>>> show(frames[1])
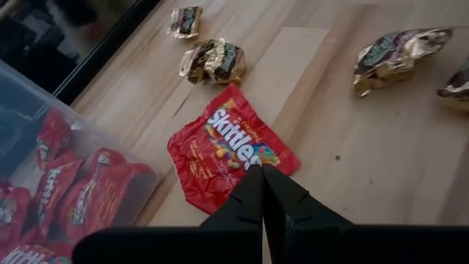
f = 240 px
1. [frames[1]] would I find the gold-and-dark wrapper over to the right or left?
right
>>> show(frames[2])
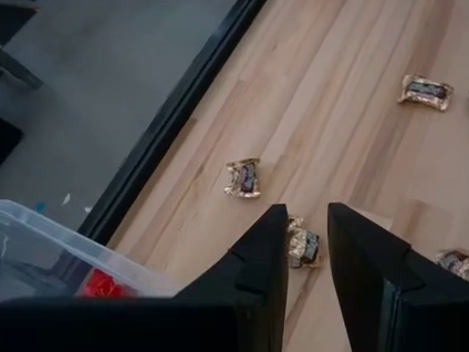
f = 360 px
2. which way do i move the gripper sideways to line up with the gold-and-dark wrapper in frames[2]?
right
